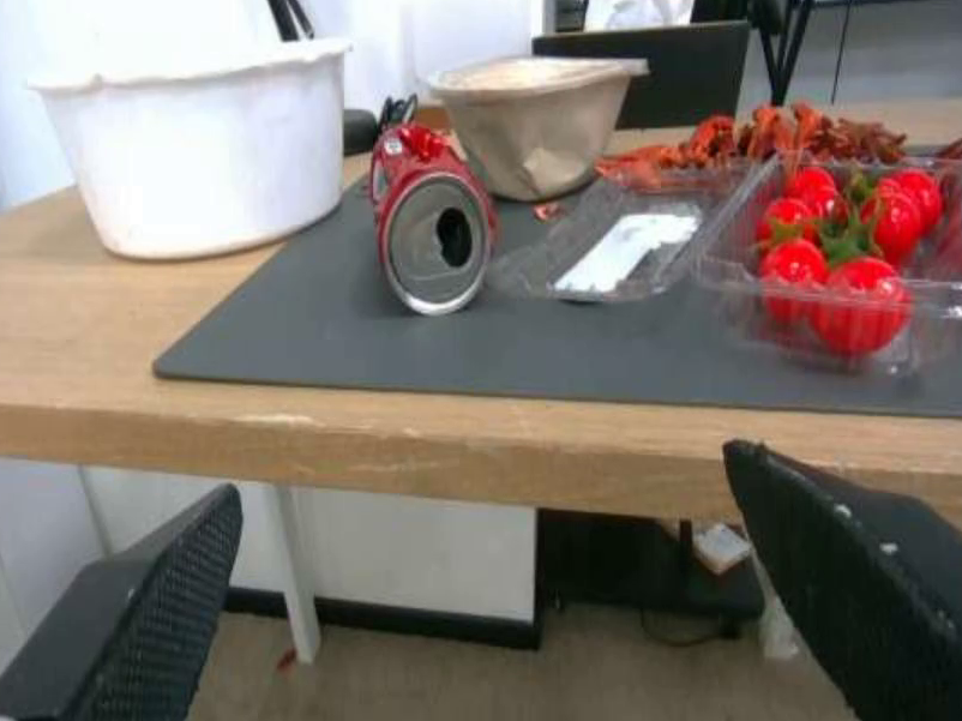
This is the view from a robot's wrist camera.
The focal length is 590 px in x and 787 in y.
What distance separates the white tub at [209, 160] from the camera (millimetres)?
Somewhere near 374 millimetres.
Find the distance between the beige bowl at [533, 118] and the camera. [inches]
15.7 inches.
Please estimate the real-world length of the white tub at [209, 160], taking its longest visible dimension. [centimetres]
Around 18.4 centimetres long.
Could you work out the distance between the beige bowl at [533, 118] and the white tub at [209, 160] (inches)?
I'd say 8.5 inches.
